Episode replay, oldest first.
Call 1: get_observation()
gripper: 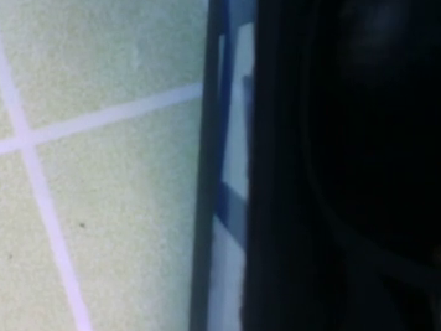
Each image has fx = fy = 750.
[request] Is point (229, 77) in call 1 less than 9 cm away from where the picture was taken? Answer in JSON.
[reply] {"estimate": false}
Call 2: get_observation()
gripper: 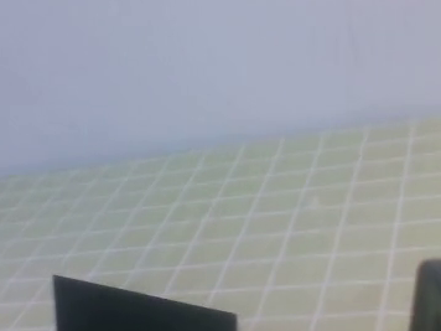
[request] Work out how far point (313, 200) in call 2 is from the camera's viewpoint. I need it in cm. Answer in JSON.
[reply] {"estimate_cm": 70.5}
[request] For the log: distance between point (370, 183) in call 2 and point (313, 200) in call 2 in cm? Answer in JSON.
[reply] {"estimate_cm": 5.3}
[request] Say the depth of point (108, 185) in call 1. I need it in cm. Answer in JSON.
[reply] {"estimate_cm": 14.1}
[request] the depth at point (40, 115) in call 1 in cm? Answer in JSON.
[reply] {"estimate_cm": 13.8}
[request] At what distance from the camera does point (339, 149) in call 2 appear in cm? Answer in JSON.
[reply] {"estimate_cm": 78.1}
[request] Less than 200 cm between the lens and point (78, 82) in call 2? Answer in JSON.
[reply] {"estimate": true}
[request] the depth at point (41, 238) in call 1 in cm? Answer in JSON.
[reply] {"estimate_cm": 14.0}
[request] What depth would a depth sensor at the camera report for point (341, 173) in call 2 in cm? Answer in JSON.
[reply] {"estimate_cm": 73.4}
